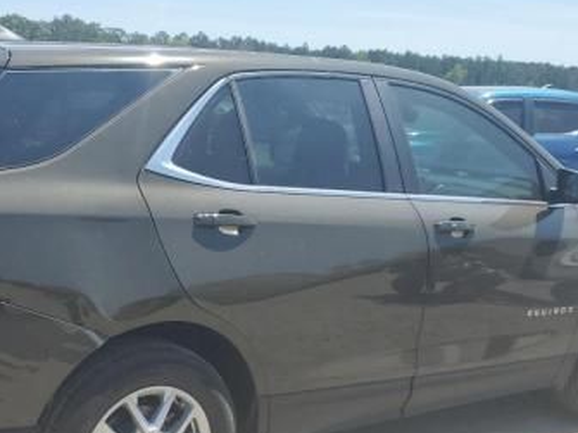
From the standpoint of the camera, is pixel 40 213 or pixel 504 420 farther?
pixel 504 420

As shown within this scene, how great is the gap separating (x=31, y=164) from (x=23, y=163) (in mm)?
28

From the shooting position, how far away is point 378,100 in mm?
3983

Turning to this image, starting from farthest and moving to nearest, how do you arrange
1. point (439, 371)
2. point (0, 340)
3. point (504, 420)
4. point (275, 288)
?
point (504, 420) > point (439, 371) > point (275, 288) > point (0, 340)

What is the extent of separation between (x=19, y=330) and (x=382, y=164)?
69.7 inches

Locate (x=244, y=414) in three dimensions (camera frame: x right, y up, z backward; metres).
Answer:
(-0.17, -0.77, -3.49)

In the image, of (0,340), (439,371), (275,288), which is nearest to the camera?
(0,340)

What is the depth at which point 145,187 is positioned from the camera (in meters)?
3.10

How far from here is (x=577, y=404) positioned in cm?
495

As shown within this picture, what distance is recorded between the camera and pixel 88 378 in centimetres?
293

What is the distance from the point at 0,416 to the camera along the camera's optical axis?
276cm

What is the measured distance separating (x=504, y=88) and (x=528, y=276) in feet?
23.3

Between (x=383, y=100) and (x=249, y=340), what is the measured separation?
130cm

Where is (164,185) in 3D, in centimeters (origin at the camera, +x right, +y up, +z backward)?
(-43, 11, -315)

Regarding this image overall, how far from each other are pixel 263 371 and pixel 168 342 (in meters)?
0.43

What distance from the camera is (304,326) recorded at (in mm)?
3478

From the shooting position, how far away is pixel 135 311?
2.98 metres

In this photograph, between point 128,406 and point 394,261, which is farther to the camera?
point 394,261

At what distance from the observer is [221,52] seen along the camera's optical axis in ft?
12.1

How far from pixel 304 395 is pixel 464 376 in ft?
3.22

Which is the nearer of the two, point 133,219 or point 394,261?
point 133,219

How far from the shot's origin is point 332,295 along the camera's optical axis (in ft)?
11.7

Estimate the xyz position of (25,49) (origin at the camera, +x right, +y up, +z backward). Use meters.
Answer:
(-0.93, 0.59, -3.20)
